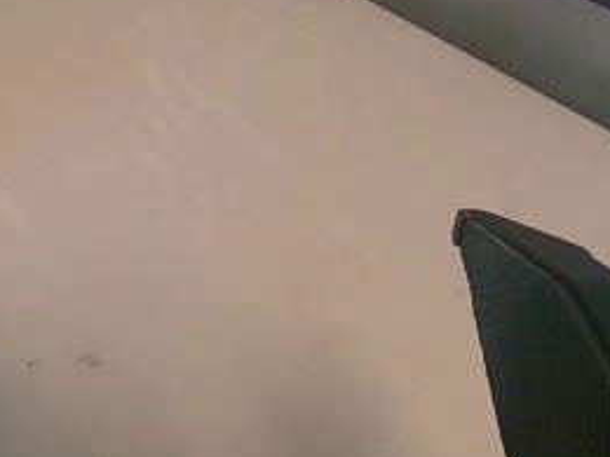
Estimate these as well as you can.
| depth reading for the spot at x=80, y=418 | 221mm. |
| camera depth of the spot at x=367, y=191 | 297mm. |
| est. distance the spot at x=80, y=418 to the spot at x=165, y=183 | 90mm. |
